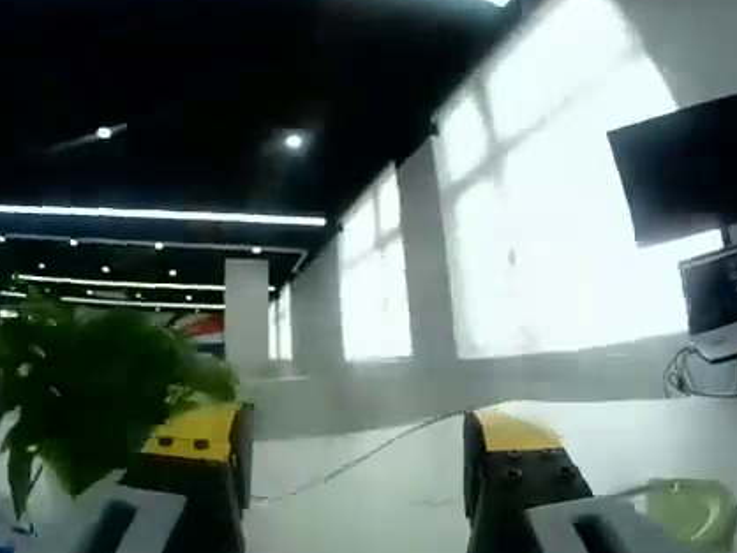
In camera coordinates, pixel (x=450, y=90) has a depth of 2.53 m.
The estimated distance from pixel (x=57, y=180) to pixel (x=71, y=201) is 0.44 m.
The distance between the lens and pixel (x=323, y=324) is 5.15 m.
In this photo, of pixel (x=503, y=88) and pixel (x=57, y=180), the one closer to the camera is pixel (x=503, y=88).
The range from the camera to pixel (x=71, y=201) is 3.15 m.
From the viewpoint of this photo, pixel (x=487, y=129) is 2.16 m away.
